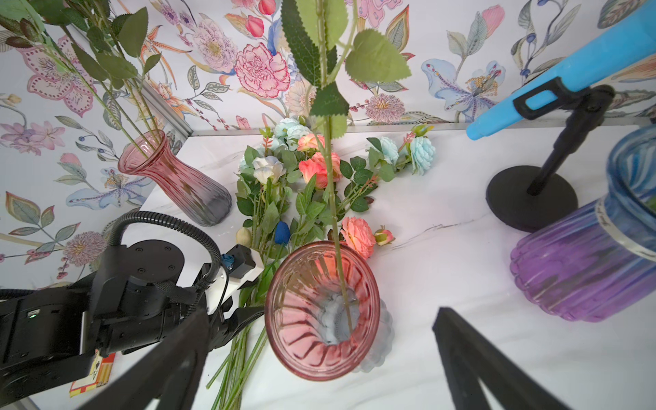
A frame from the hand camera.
Camera-to-ribbed pink vase at (294, 341) range?

I'd estimate 19.2 cm.

Which one is more in the foreground, the purple-and-blue vase at (586, 269) or the surface at (312, 354)?

The surface at (312, 354) sits closer.

please estimate depth for the surface at (550, 243)

Roughly 27.7 cm.

Distance from the purple-and-blue vase at (586, 269) to the ribbed pink vase at (294, 341)?

Straight line: 30.3 cm.

i need the depth for the surface at (467, 303)

Approximately 33.4 cm.

